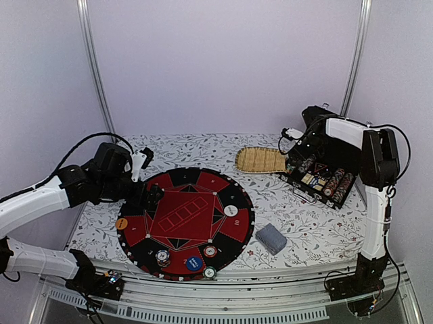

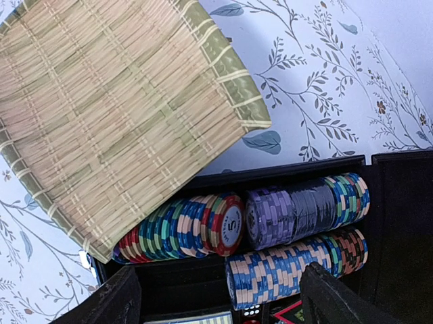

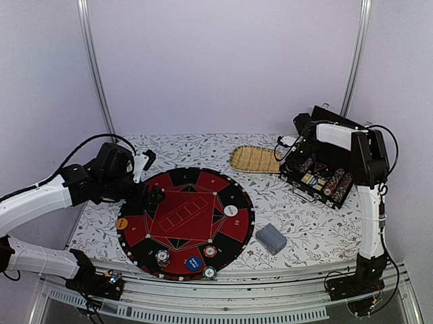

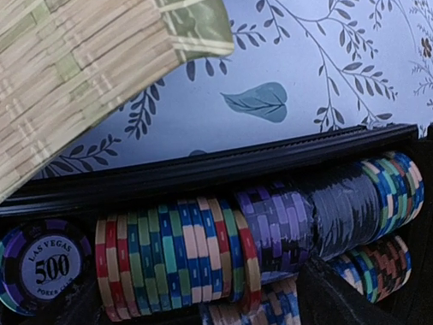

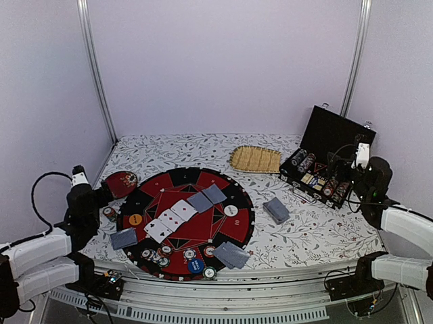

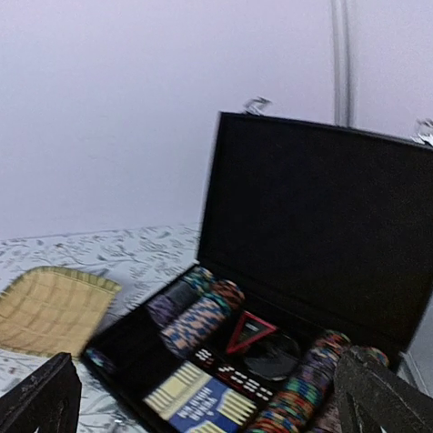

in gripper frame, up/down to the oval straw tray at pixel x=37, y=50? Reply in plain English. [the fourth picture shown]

3.0 inches up in the tool frame.

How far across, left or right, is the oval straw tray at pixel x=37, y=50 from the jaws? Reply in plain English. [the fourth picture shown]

About 2.0 inches left, I think.

